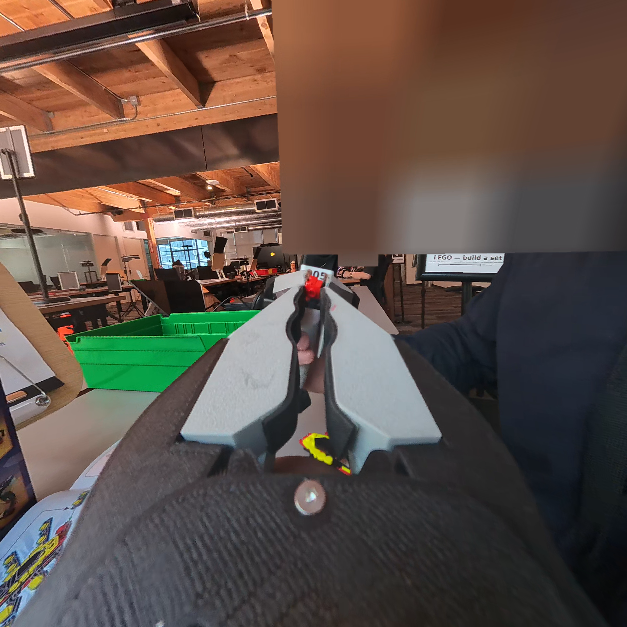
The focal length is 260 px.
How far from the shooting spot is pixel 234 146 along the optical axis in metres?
3.90

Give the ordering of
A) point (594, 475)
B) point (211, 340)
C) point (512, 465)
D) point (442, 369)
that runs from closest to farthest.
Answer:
point (512, 465) < point (594, 475) < point (442, 369) < point (211, 340)

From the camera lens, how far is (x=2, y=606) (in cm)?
15.3

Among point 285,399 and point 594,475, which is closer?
point 285,399

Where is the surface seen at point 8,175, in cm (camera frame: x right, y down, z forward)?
(-201.1, -91.0, 173.1)

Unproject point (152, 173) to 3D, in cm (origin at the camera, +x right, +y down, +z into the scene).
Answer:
(-249.6, -217.2, 408.3)

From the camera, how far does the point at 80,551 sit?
0.151 feet

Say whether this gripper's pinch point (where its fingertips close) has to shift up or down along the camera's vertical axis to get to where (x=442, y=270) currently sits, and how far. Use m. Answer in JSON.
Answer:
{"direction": "up", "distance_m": 0.104}

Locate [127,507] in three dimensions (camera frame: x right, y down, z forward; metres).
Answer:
(-0.036, 0.038, 0.052)

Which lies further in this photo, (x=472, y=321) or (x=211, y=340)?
(x=211, y=340)

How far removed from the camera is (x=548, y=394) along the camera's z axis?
0.604ft

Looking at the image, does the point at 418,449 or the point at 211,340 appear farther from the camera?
the point at 211,340

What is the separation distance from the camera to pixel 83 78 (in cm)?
323.7

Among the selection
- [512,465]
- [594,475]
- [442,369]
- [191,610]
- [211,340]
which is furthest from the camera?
[211,340]

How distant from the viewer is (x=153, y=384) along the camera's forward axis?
1.448 feet

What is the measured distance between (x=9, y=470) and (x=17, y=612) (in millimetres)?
103

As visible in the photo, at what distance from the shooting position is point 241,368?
0.08m

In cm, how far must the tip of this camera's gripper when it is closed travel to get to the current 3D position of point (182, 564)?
12.5

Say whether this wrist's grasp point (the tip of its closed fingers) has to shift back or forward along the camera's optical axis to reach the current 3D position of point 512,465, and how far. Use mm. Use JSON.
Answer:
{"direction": "back", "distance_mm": 94}

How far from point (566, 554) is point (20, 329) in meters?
0.54

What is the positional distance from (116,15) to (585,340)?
12.178 ft

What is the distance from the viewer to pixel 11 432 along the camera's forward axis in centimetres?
21.0

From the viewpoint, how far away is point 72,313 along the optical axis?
5.754 feet

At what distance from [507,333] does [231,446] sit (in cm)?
25.8

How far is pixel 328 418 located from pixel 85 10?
4359mm

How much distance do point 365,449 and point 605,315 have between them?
0.19m

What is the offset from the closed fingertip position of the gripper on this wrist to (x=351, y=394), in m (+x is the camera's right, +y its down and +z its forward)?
(0.011, 0.038, -0.078)
